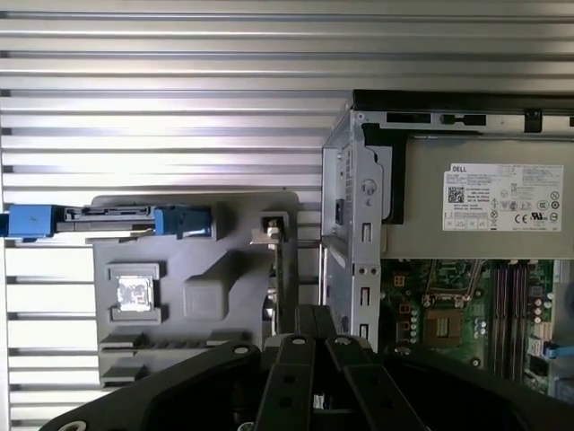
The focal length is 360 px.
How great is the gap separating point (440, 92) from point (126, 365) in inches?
15.18

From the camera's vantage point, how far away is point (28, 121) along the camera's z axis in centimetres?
37.2

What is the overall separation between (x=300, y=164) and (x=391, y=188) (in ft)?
0.582

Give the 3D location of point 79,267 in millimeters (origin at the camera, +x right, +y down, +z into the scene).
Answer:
(-225, 51, 379)

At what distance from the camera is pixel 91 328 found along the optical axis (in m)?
0.382

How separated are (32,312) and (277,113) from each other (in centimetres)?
34.2

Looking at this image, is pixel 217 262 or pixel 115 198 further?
pixel 115 198

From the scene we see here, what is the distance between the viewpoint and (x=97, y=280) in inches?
14.61

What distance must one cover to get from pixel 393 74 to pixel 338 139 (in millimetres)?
127

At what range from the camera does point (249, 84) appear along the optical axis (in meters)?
0.371

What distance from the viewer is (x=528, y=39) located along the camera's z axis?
1.209 feet

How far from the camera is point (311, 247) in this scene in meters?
0.380

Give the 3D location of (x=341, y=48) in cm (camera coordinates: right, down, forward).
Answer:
(5.6, -17.9, 36.9)

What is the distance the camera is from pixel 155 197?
1.229 feet

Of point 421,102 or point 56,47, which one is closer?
point 421,102

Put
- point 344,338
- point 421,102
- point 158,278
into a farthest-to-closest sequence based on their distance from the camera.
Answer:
point 158,278 → point 421,102 → point 344,338

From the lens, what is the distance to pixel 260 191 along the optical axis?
37.3 centimetres

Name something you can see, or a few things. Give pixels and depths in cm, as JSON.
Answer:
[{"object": "ram", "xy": [499, 321], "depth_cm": 36.8}]
